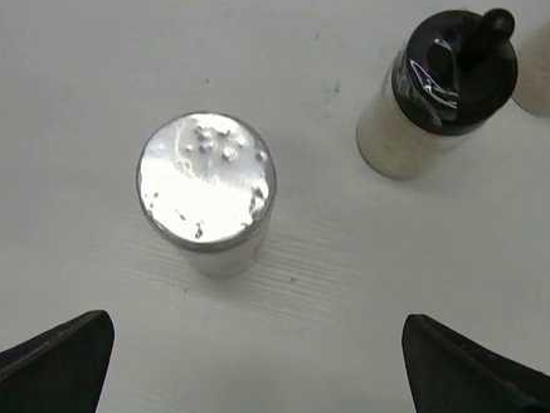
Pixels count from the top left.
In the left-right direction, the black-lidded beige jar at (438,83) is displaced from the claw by nine centimetres to the right.
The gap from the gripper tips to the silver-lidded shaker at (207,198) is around seven centimetres.
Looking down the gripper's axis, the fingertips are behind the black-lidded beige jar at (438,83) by fifteen centimetres.
